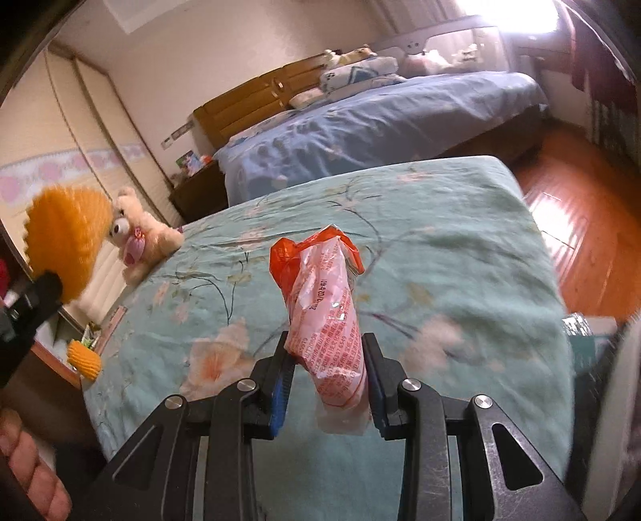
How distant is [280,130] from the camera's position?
64.9 centimetres

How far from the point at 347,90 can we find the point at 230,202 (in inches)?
54.53

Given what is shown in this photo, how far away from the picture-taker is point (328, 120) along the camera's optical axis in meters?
0.55

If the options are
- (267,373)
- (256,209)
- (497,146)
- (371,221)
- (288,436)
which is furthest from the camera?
(497,146)

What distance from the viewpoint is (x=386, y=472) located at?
0.299 ft

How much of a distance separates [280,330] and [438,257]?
13.6 centimetres

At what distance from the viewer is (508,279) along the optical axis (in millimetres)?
134

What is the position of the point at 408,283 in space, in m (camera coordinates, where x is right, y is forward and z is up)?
(0.060, 0.172, -0.006)

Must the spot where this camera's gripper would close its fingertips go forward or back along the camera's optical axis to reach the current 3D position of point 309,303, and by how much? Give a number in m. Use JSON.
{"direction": "back", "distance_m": 0.021}

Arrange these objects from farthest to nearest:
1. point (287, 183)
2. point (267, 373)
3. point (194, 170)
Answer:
point (194, 170) → point (287, 183) → point (267, 373)

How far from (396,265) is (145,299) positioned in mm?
437

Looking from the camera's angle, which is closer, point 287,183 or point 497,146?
point 287,183

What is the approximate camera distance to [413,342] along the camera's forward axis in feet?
0.45

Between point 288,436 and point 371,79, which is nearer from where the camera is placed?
point 288,436

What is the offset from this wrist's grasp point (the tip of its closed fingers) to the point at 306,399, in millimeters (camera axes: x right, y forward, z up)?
(-13, 11, -41)

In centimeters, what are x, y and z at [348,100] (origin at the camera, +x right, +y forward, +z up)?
(13.2, 115.0, 99.5)

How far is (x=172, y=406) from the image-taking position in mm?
62

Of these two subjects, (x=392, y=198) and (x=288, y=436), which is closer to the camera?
(x=288, y=436)

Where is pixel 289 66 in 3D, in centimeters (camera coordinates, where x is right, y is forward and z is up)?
(-38.0, 188.9, 220.3)

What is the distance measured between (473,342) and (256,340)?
0.16 meters

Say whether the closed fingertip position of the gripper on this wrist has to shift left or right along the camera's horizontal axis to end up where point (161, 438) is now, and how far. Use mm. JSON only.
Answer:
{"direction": "left", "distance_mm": 49}

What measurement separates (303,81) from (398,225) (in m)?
2.71

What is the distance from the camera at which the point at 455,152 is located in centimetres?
68.5

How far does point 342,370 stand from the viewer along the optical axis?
90 mm

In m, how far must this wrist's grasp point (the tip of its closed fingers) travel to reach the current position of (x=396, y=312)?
0.06

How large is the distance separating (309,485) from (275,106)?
8.868ft

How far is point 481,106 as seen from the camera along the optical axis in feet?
2.05
